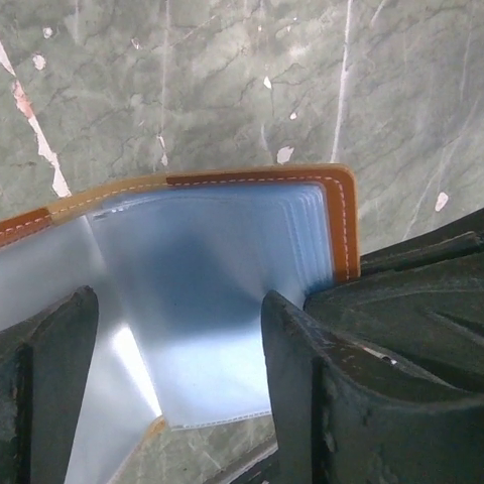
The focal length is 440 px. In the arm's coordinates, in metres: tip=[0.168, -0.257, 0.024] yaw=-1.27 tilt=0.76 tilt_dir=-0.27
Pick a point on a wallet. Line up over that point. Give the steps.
Wallet: at (183, 242)
Spot straight below the gripper: (177, 295)
Gap right in the picture ≈ -0.001 m
Gap up in the picture ≈ 0.021 m
Picture right, in the arm's axes = (cos(yaw), sin(yaw)) = (cos(-1.27), sin(-1.27)) = (0.296, -0.955)
Picture up, in the arm's axes = (-sin(yaw), cos(yaw)) = (0.955, 0.296)
Move = gap right × picture right + gap up × picture up = -0.001 × (0.296, -0.955) + 0.021 × (0.955, 0.296) = (0.020, 0.007) m
Target = tip + move = (0.168, -0.257) + (0.020, 0.007) = (0.188, -0.250) m
Length of the move = √(0.020² + 0.007²) = 0.021 m
Lined up before the move (within 0.02 m)? 0.021 ≥ 0.02, so no
